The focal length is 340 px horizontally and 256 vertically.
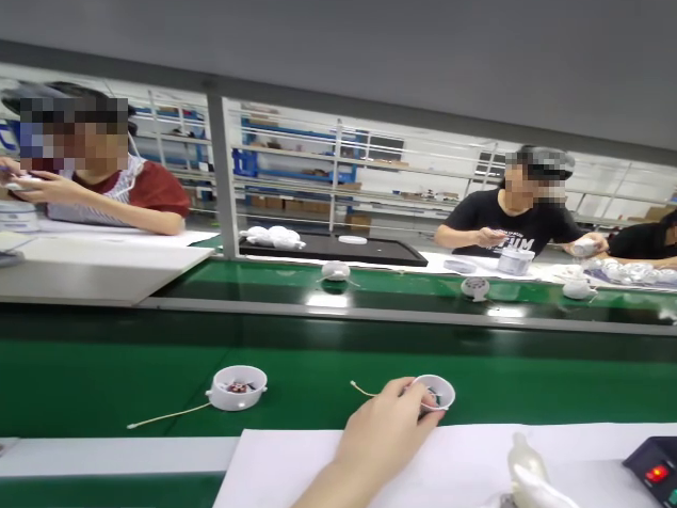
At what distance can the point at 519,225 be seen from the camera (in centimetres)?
118.0

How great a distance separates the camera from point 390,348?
1.111m

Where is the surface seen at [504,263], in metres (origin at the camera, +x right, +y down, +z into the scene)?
(0.517, 0.034, 0.986)

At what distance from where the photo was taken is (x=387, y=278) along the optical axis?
862 mm

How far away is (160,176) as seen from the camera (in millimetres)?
1249

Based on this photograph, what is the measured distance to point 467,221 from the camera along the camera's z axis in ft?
4.015

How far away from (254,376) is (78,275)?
52.0cm

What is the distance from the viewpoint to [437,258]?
40.28 inches

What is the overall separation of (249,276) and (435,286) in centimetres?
52.1

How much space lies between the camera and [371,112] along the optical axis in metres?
0.793

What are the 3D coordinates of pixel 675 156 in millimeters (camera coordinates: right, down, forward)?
(812, -318, 740)

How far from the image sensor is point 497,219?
1.204m

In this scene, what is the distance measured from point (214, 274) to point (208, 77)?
20.90 inches

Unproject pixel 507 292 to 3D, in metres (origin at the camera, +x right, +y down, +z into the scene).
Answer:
(0.533, 0.157, 0.977)

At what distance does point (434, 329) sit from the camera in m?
1.141
